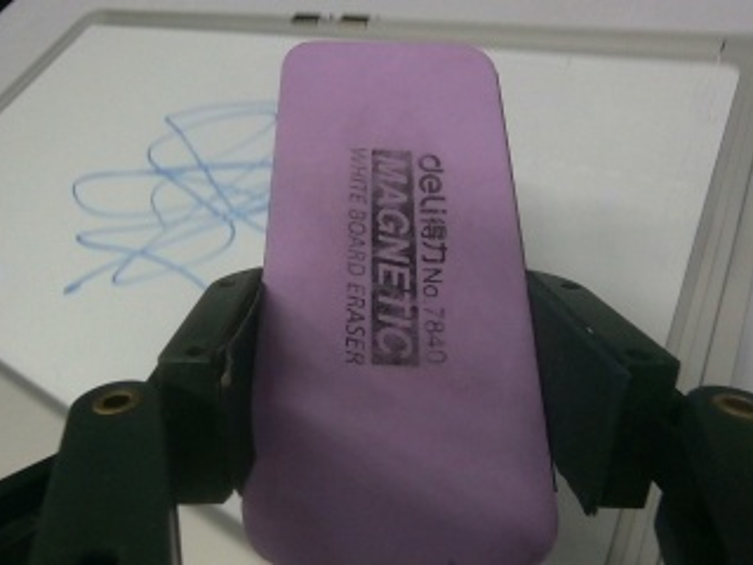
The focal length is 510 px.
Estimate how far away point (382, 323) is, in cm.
8.8
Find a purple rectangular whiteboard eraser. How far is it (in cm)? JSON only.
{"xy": [401, 476], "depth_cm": 8.0}
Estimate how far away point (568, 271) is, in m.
0.176
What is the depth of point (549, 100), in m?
0.219
